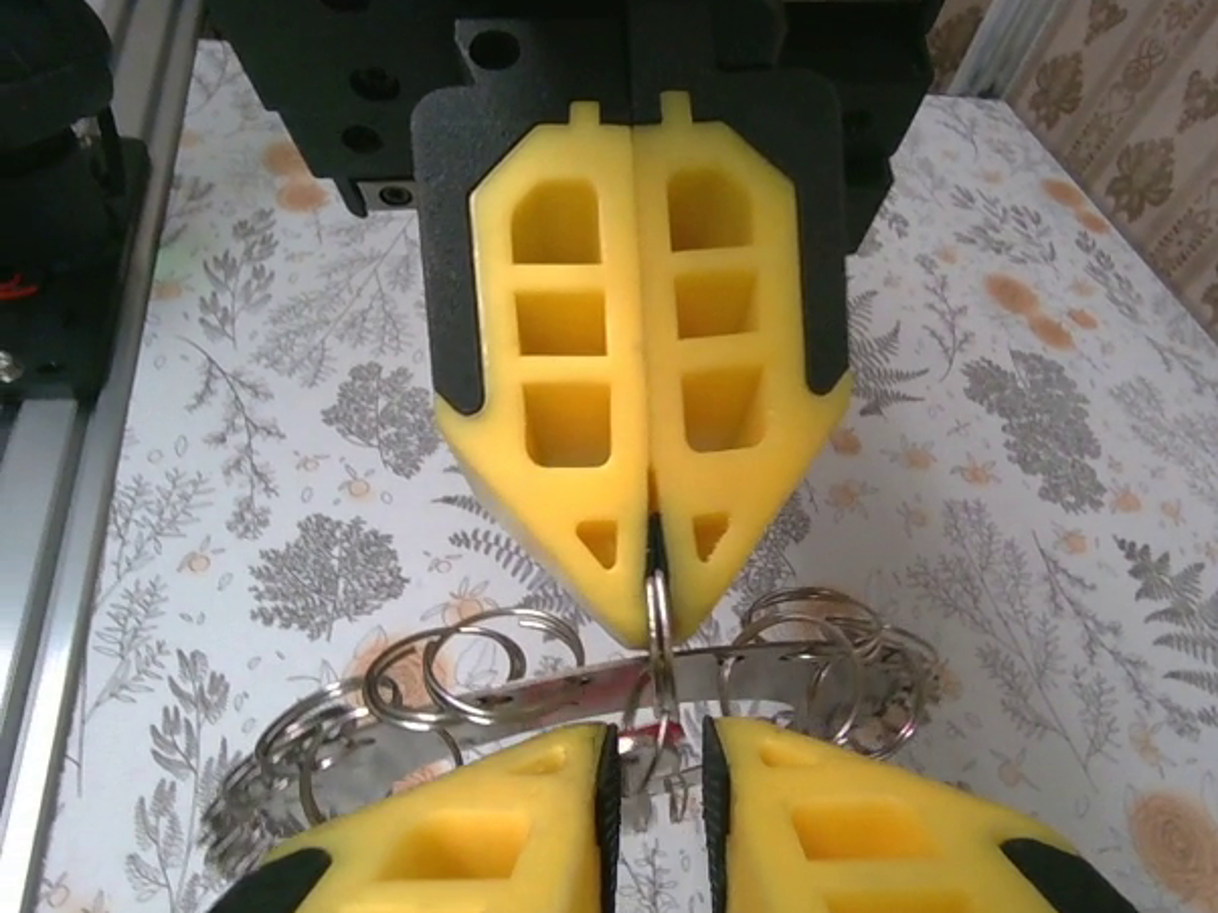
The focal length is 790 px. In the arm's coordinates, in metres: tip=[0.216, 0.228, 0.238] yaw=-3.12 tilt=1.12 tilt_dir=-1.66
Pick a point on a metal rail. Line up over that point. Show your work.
Metal rail: at (61, 452)
Spot straight below the gripper: below the picture
Gap right in the picture ≈ -0.218 m
Gap up in the picture ≈ 0.192 m
Picture right, in the arm's axes = (cos(yaw), sin(yaw)) = (cos(-3.12), sin(-3.12)) = (-1.000, -0.022)
Picture up, in the arm's axes = (-sin(yaw), cos(yaw)) = (0.022, -1.000)
Move = gap right × picture right + gap up × picture up = -0.218 × (-1.000, -0.022) + 0.192 × (0.022, -1.000) = (0.222, -0.187) m
New position = tip + move = (0.216, 0.228) + (0.222, -0.187) = (0.438, 0.041) m
Distance to move = √(0.222² + (-0.187)²) = 0.290 m
Lined up already (within 0.02 m)? 0.290 ≥ 0.02, so no
